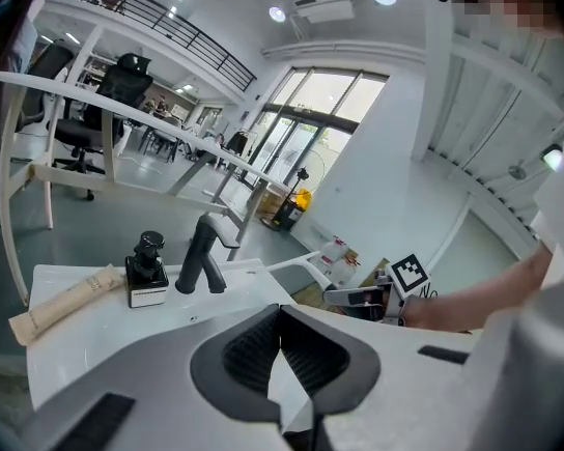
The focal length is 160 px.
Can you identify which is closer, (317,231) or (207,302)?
(207,302)

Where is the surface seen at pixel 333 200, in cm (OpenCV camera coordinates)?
(92.6, -45.1, 274.3)

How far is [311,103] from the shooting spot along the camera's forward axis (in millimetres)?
3472

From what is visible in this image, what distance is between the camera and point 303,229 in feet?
9.48

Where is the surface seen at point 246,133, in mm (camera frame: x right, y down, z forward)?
(-1022, -2699, 4117)

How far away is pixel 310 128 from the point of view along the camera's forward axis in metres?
3.48

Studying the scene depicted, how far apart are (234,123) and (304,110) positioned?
7.675ft

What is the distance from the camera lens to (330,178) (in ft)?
9.27

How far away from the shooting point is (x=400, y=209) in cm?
215.2

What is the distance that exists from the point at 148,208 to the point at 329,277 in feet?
6.89

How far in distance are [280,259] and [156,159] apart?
258.4 centimetres

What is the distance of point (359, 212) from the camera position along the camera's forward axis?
2496 mm

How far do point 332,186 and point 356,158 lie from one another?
0.69 metres

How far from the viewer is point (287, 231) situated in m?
3.00

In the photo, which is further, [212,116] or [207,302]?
[212,116]

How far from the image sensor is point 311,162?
11.003ft

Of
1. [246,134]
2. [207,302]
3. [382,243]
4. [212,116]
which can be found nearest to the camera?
[207,302]

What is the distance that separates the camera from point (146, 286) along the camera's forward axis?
7.24 inches

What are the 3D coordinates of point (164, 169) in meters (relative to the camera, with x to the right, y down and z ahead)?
(-1.758, -0.854, 1.935)

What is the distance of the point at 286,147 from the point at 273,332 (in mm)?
4235

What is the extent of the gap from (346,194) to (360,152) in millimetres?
834

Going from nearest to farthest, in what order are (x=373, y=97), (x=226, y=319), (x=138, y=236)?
(x=226, y=319), (x=138, y=236), (x=373, y=97)

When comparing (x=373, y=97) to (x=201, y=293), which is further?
(x=373, y=97)
